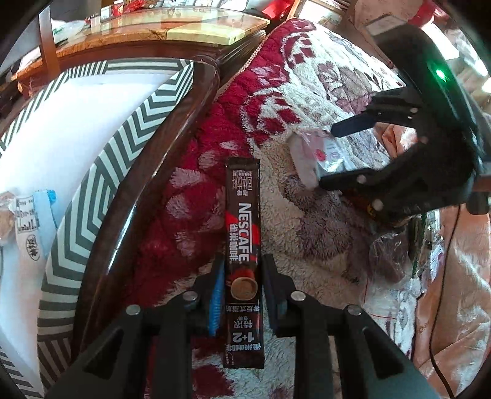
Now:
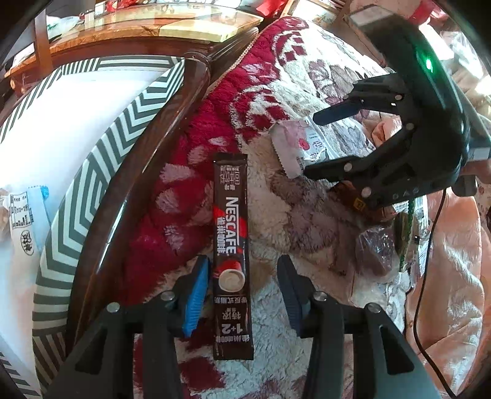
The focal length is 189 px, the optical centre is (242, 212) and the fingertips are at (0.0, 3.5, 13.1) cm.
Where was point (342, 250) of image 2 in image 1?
[355, 257]
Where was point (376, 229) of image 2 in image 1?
[389, 235]
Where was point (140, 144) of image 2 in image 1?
[150, 147]
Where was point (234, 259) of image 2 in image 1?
[247, 267]
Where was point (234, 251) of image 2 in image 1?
[247, 259]
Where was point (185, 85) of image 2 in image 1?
[194, 88]
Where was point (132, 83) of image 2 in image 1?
[140, 86]
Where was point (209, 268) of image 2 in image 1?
[224, 274]
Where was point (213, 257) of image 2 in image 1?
[226, 265]
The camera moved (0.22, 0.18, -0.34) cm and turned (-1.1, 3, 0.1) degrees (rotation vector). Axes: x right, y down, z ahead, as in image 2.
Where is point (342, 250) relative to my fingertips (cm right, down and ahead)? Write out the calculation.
Same point in image 1: (355, 257)
Lens distortion: too large to triangulate
Estimated depth ~ 14.1 cm
Right of the camera ~ 8.4 cm
Down from the camera ~ 3.2 cm
From the fingertips = (right, down, depth) - fingertips = (8.4, 3.2, 14.1) - (0.0, 3.5, 13.1) = (8.4, -0.3, 1.0) cm
Would closing now pinch that exact spot? no
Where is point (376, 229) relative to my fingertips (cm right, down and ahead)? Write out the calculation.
Same point in image 1: (389, 235)
Lens distortion: too large to triangulate
Estimated depth ~ 11.8 cm
Right of the camera ~ 10.2 cm
Down from the camera ~ 1.3 cm
From the fingertips = (right, down, depth) - fingertips = (10.2, 1.3, 11.8) - (0.0, 3.5, 13.1) = (10.2, -2.2, -1.3) cm
Would closing now pinch that exact spot? no
